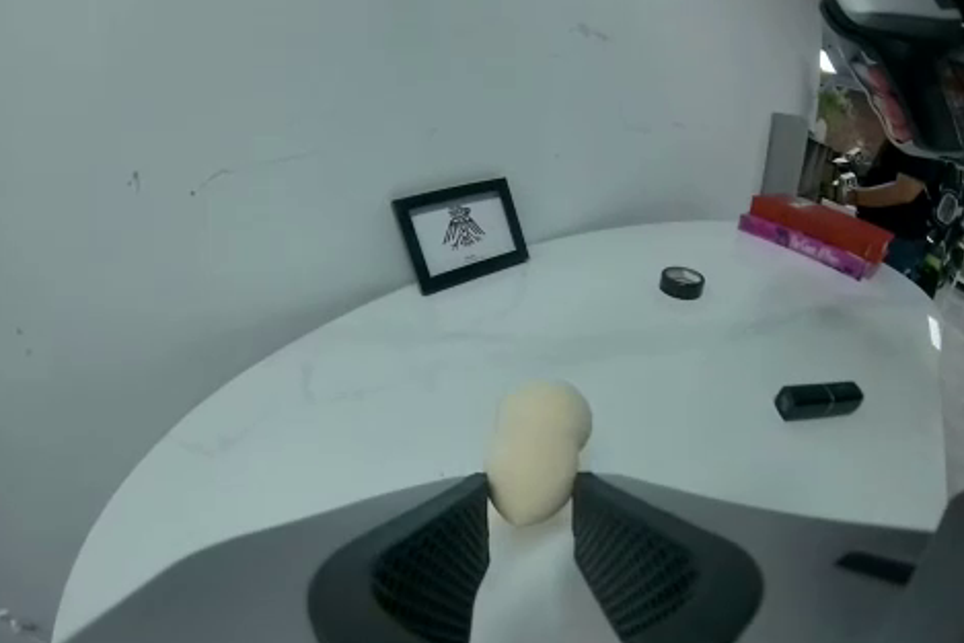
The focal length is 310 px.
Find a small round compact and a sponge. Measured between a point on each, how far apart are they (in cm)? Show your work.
Small round compact: pixel (683, 282), depth ≈ 31.3 cm
Sponge: pixel (535, 450), depth ≈ 11.3 cm
Offset in the image plane ≈ 19.6 cm
Depth offset = 31.3 - 11.3 = 20.0 cm
Straight-line distance = √(offset in the image plane² + depth offset²) = √(19.6² + 20.0²) = 28.0 cm
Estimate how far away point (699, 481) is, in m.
0.158
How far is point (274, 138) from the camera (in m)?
0.228
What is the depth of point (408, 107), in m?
0.288
